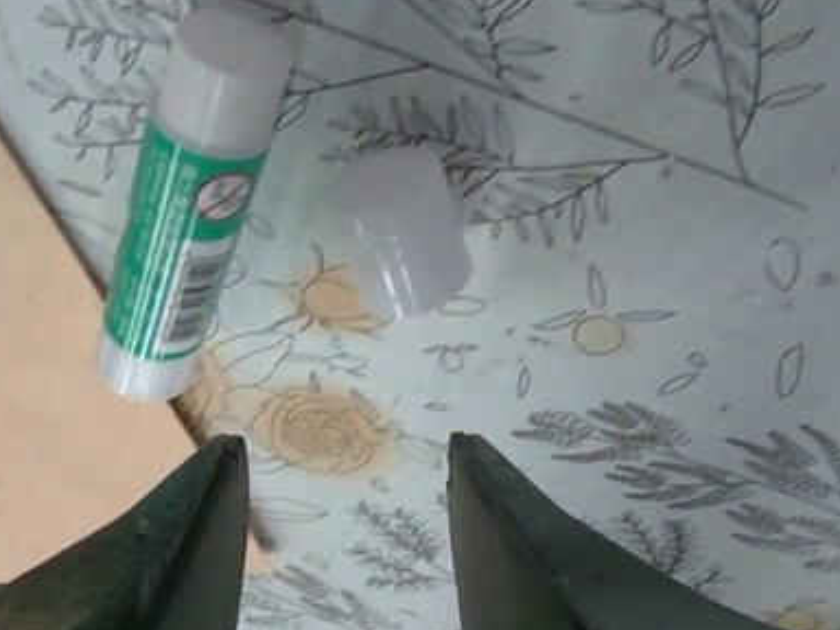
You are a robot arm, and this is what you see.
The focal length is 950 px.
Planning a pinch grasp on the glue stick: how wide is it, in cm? 1.8 centimetres
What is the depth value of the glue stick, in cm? 13.8 centimetres
